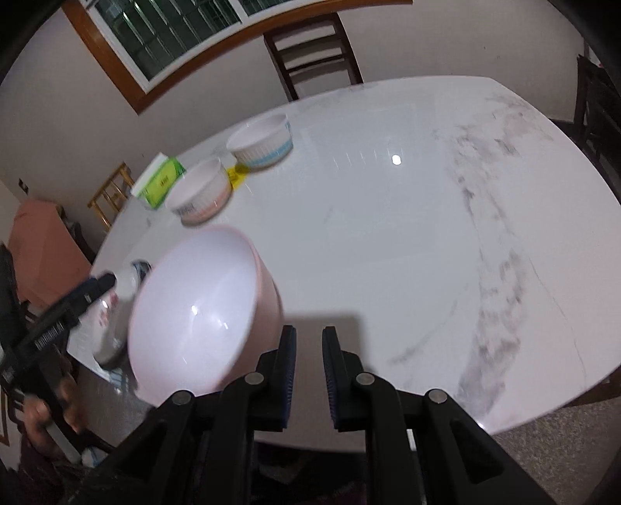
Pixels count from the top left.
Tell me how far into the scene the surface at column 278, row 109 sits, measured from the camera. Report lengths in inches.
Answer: Approximately 21.1 inches.
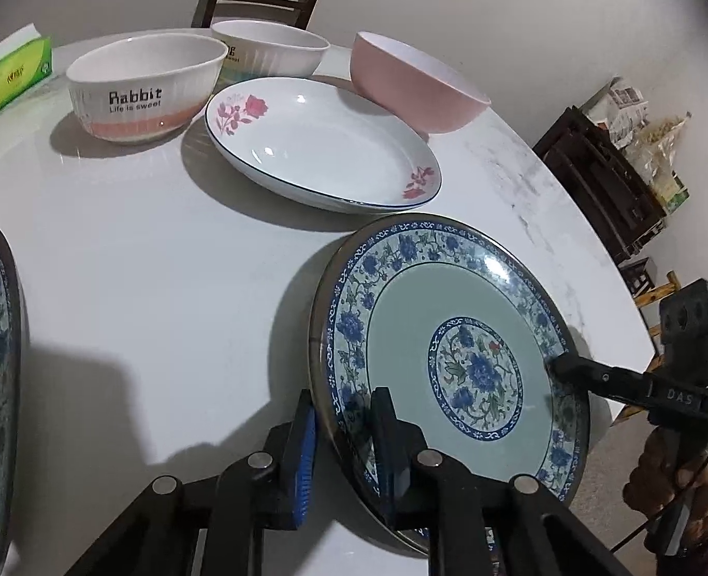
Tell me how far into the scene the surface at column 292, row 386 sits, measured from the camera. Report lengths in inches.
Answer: Approximately 4.9 inches.
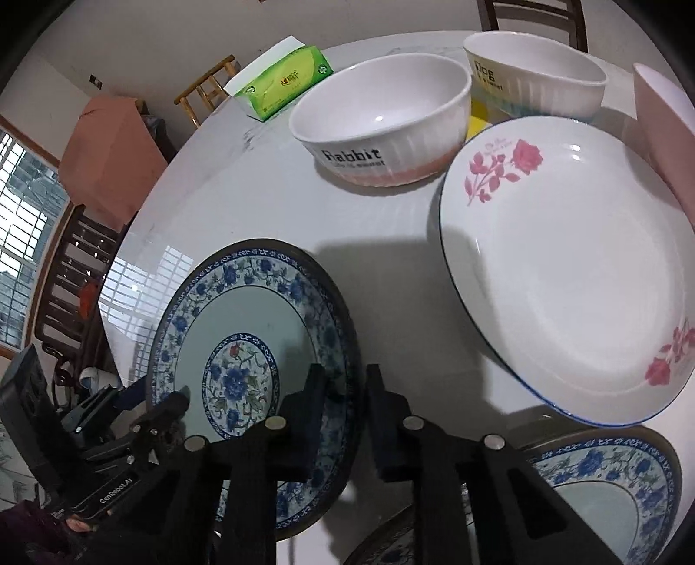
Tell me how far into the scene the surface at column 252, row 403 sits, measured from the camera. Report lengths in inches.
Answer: Approximately 5.7 inches.
